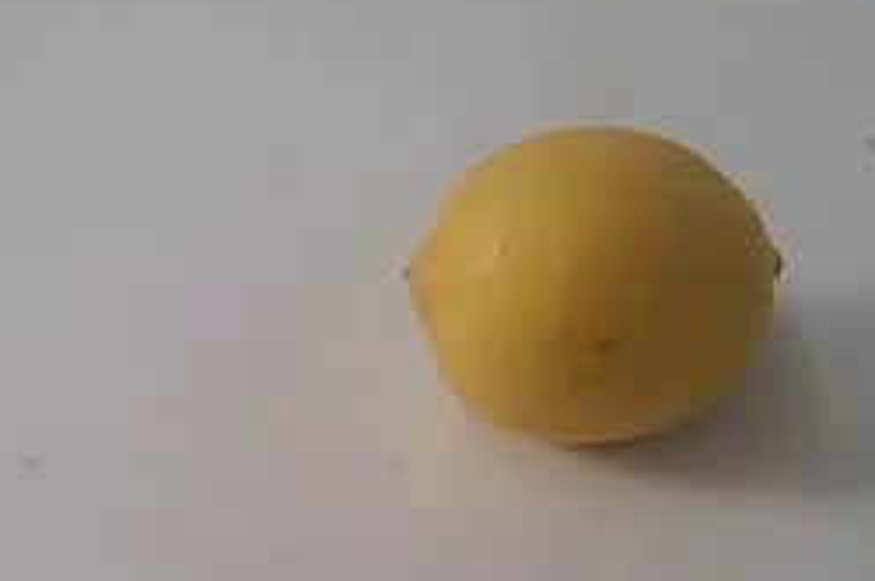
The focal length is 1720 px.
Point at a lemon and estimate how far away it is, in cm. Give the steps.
Location: (593, 285)
Endpoints: (440, 364), (753, 207)
Apparent size = √((753 - 440)² + (364 - 207)²) = 350 px
True size ≈ 5.9 cm
Depth = focal length × true size / apparent size = 1720 × 5.9 / 350 = 29.0 cm
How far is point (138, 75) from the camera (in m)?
0.423
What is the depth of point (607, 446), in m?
0.322
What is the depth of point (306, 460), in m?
0.322
